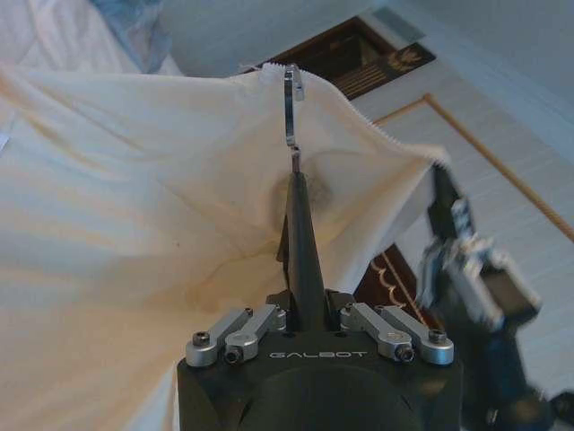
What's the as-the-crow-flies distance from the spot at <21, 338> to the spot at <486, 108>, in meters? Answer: 2.743 m.
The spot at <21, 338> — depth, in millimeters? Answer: 287 mm.
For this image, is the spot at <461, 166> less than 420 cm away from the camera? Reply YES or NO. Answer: YES.
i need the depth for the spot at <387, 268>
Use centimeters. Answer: 192.3 cm.
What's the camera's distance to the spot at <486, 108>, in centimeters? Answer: 237.6 cm.
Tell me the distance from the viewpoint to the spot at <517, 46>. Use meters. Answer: 2.297 m.
